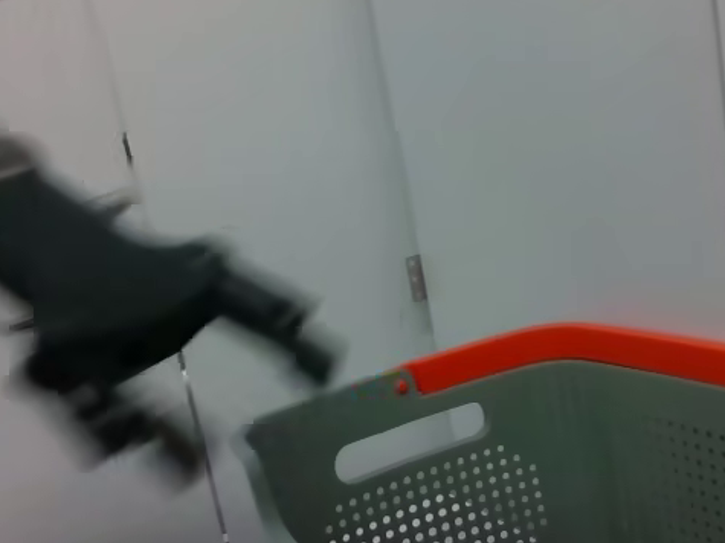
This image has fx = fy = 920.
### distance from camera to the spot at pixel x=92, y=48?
77.4 cm

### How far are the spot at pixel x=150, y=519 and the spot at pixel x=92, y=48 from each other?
41.4 cm

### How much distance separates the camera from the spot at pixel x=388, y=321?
88.5 cm

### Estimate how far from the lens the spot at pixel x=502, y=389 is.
59.8 cm

